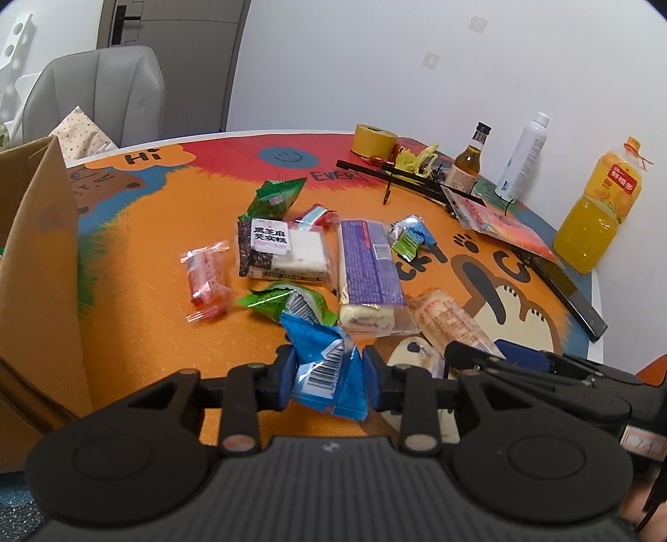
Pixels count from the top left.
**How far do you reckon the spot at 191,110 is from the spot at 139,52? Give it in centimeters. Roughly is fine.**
106 cm

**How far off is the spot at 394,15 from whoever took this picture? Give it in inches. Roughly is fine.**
29 in

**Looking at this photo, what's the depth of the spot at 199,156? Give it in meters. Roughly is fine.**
0.39 m

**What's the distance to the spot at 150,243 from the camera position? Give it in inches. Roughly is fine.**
9 in

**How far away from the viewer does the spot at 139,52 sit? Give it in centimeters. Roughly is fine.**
62 cm

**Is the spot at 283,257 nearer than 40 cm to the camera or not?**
yep

